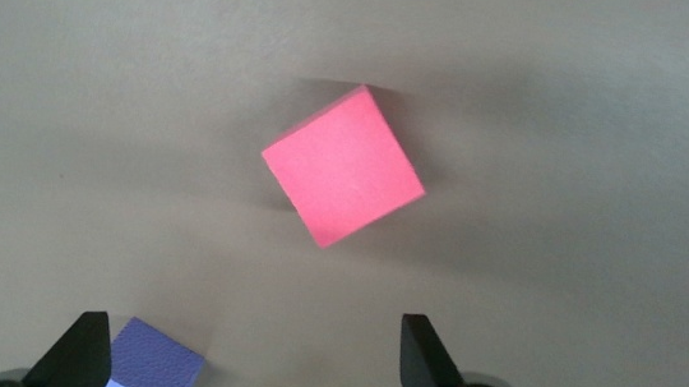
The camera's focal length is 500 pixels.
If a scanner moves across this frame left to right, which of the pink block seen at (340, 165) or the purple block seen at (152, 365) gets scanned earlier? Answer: the purple block
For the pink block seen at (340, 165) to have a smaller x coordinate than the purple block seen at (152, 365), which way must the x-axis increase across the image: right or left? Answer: left
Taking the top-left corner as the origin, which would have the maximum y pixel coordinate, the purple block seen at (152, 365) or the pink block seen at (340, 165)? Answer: the purple block
